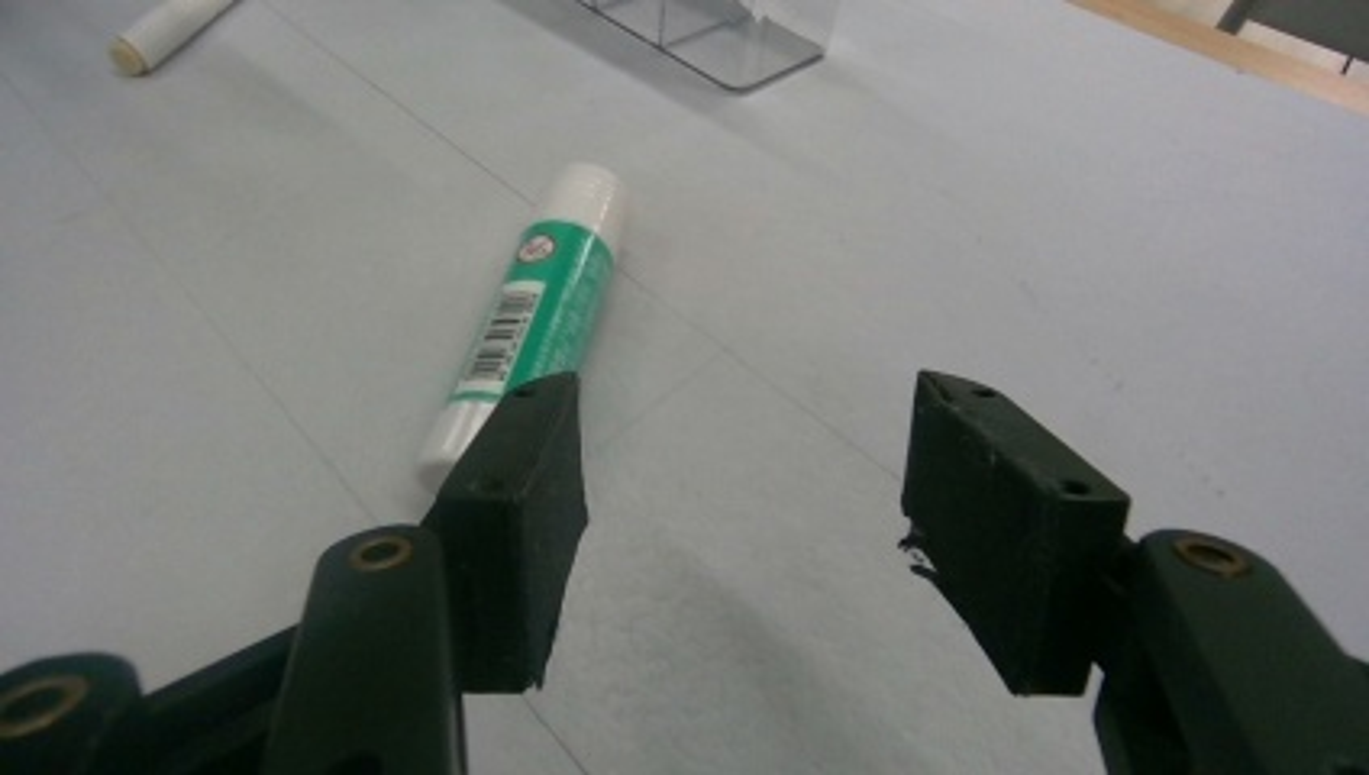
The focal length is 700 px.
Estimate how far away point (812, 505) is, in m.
0.160
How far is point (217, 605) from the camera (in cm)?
13.6
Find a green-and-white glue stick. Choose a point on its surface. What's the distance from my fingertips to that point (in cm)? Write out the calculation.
Where the fingertips would meet: pixel (738, 440), depth ≈ 11.2 cm
Green-and-white glue stick: pixel (531, 347), depth ≈ 14.8 cm
Forward = object depth − fingertip depth = 14.8 − 11.2 = 3.6 cm
Right of the fingertips ≈ -4.1 cm
Down from the fingertips ≈ -1.7 cm
Straight-line distance = √(forward² + right² + down²) = √(3.6² + (-4.1)² + (-1.7)²) = 5.7 cm
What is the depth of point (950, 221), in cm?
22.8
